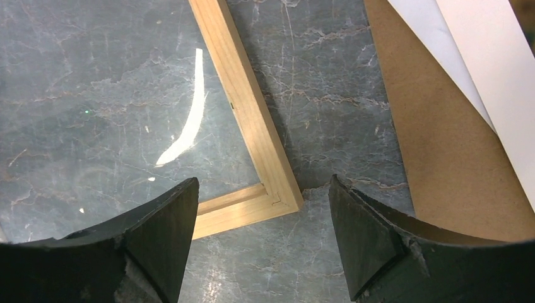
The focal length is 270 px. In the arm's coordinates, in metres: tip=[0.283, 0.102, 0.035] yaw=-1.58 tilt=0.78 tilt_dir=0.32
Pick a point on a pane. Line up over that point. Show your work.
Pane: pixel (101, 104)
Where the gripper would land: (270, 176)
Error right in the picture ≈ -0.141 m
Error up in the picture ≈ 0.044 m
Picture right, in the arm's axes = (cos(yaw), sin(yaw)) = (cos(-1.58), sin(-1.58)) = (-0.009, -1.000)
Picture up, in the arm's axes = (-sin(yaw), cos(yaw)) = (1.000, -0.009)
Move = error right × picture right + error up × picture up = -0.141 × (-0.009, -1.000) + 0.044 × (1.000, -0.009) = (0.045, 0.141) m
Goal = tip + move = (0.283, 0.102) + (0.045, 0.141) = (0.328, 0.243) m
Length of the move = √(0.045² + 0.141²) = 0.148 m
Lined up before moving (within 0.02 m)? 0.148 ≥ 0.02, so no
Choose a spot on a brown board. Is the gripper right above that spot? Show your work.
Brown board: pixel (467, 194)
Where the gripper would land: (270, 176)
Error right in the picture ≈ 0.105 m
Error up in the picture ≈ -0.004 m
Picture right, in the arm's axes = (cos(yaw), sin(yaw)) = (cos(-1.58), sin(-1.58)) = (-0.009, -1.000)
Picture up, in the arm's axes = (-sin(yaw), cos(yaw)) = (1.000, -0.009)
Move = error right × picture right + error up × picture up = 0.105 × (-0.009, -1.000) + (-0.004) × (1.000, -0.009) = (-0.005, -0.105) m
Goal = tip + move = (0.283, 0.102) + (-0.005, -0.105) = (0.278, -0.003) m
Length of the move = √((-0.005)² + (-0.105)²) = 0.105 m
Lined up (within 0.02 m)? 0.105 ≥ 0.02, so no
